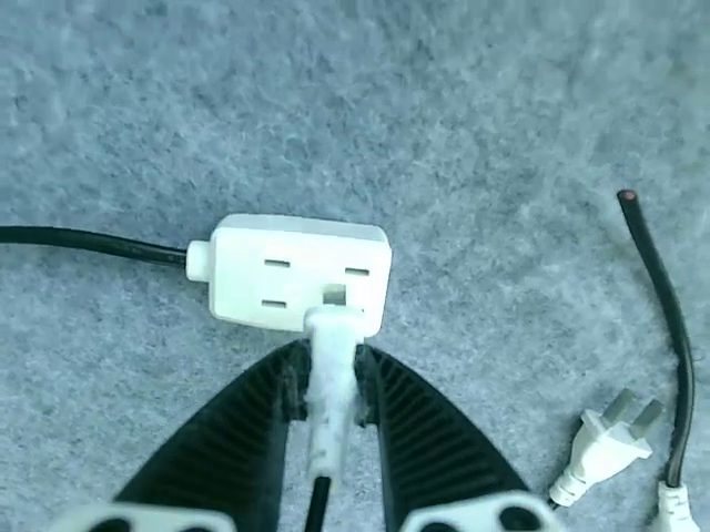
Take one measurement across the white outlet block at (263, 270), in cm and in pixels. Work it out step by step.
Real size ~ 5.7 cm
Edge pixels: (186, 262), (387, 284)
Apparent size = sqrt((387 - 186)**2 + (284 - 262)**2) = 202 px
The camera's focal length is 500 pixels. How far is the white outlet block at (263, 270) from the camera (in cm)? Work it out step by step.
Distance = focal length * real size / apparent size = 500 * 5.7 / 202 = 14.1 cm
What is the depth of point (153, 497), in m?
0.078
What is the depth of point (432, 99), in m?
0.139
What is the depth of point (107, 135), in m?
0.142
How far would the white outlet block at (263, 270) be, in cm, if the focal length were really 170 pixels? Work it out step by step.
Distance = focal length * real size / apparent size = 170 * 5.7 / 202 = 4.8 cm
